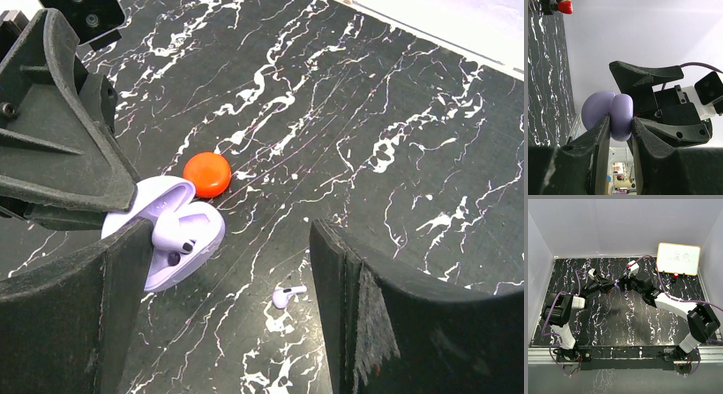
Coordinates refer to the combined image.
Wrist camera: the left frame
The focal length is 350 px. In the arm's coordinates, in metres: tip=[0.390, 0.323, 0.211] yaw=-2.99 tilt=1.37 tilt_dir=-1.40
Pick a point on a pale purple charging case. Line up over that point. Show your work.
Pale purple charging case: pixel (192, 235)
Spot straight below the gripper: (259, 301)
Error right in the picture ~ -0.018 m
Error up in the picture ~ -0.002 m
Picture right, in the arm's axes = (cos(yaw), sin(yaw)) = (cos(-2.99), sin(-2.99)) = (-0.989, -0.151)
Picture up, in the arm's axes = (-sin(yaw), cos(yaw)) = (0.151, -0.989)
Move = error right * picture right + error up * picture up = -0.018 * (-0.989, -0.151) + (-0.002) * (0.151, -0.989) = (0.017, 0.005) m
Target = tip + move = (0.390, 0.323) + (0.017, 0.005) = (0.407, 0.328) m
Distance to move = sqrt(0.017**2 + 0.005**2) = 0.018 m
Lined up before moving (within 0.02 m)? 0.018 < 0.02, so yes
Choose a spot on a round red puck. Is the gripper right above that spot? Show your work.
Round red puck: pixel (208, 174)
Spot straight below the gripper: (259, 301)
Error right in the picture ~ -0.047 m
Error up in the picture ~ 0.121 m
Picture right, in the arm's axes = (cos(yaw), sin(yaw)) = (cos(-2.99), sin(-2.99)) = (-0.989, -0.151)
Picture up, in the arm's axes = (-sin(yaw), cos(yaw)) = (0.151, -0.989)
Move = error right * picture right + error up * picture up = -0.047 * (-0.989, -0.151) + 0.121 * (0.151, -0.989) = (0.065, -0.113) m
Target = tip + move = (0.390, 0.323) + (0.065, -0.113) = (0.455, 0.210) m
Distance to move = sqrt(0.065**2 + (-0.113)**2) = 0.130 m
Lined up (within 0.02 m)? 0.130 >= 0.02, so no
